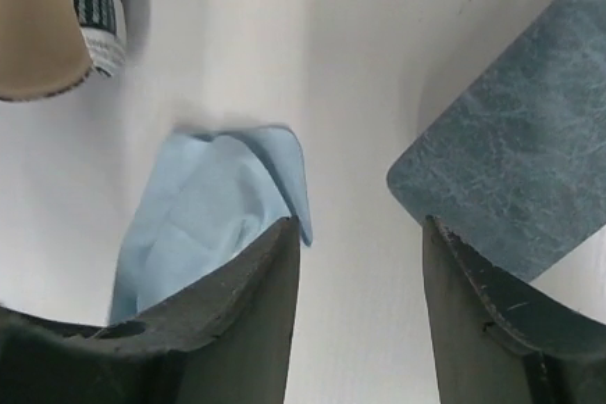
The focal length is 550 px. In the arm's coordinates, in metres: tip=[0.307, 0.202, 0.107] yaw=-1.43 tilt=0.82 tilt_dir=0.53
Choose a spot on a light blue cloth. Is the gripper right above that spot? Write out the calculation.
Light blue cloth: at (220, 188)
Where the gripper would land: (418, 191)
Gap right in the image ≈ -0.113 m
Gap up in the image ≈ -0.011 m
Image right, in the arm's axes = (cos(yaw), sin(yaw)) = (cos(-1.43), sin(-1.43)) = (0.140, -0.990)
Image up, in the arm's axes = (-sin(yaw), cos(yaw)) = (0.990, 0.140)
Move = gap right * image right + gap up * image up = -0.113 * (0.140, -0.990) + (-0.011) * (0.990, 0.140) = (-0.027, 0.110) m
Goal = tip + move = (0.307, 0.202) + (-0.027, 0.110) = (0.280, 0.312) m
Length of the move = sqrt((-0.027)^2 + 0.110^2) = 0.113 m
Lined up (within 0.02 m)? 0.113 >= 0.02, so no
